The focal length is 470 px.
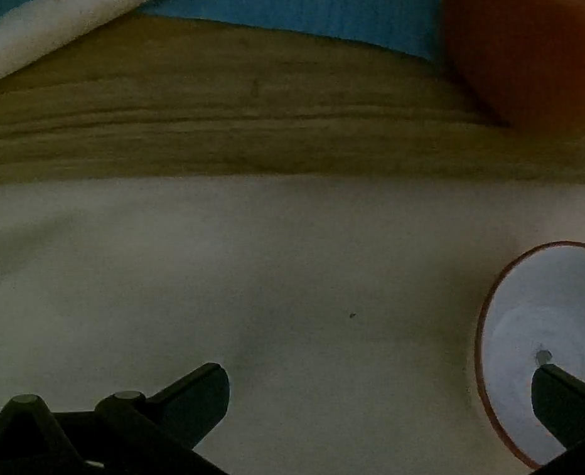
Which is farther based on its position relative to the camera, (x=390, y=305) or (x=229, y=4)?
(x=390, y=305)

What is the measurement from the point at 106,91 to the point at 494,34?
0.115 meters

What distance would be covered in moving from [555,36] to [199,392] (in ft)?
0.444

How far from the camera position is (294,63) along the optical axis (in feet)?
0.462

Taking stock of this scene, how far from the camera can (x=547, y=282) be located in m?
0.163

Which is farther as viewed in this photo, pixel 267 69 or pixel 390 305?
pixel 390 305

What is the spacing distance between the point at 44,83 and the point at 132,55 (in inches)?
1.24

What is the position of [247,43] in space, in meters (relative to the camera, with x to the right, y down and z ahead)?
(-0.016, -0.062, 0.143)

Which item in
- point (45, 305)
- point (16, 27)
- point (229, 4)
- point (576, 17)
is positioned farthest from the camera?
point (45, 305)

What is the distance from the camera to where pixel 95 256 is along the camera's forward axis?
0.175 metres

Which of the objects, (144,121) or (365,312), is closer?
(144,121)

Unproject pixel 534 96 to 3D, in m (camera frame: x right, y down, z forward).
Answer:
(0.067, -0.042, 0.118)

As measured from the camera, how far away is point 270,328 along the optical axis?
169 mm

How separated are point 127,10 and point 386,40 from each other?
3.44 inches

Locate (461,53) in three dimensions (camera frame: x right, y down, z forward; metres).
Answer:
(0.047, -0.055, 0.125)

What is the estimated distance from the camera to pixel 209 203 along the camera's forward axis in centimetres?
18.0

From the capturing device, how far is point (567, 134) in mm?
126

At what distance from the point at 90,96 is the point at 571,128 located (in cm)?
14.9

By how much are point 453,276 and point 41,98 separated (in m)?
0.164

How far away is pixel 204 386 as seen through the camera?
12.7cm

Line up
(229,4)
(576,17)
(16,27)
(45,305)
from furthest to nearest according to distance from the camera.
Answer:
(45,305)
(229,4)
(16,27)
(576,17)

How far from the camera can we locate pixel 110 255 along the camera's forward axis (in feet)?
0.574

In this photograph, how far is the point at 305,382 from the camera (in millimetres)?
162
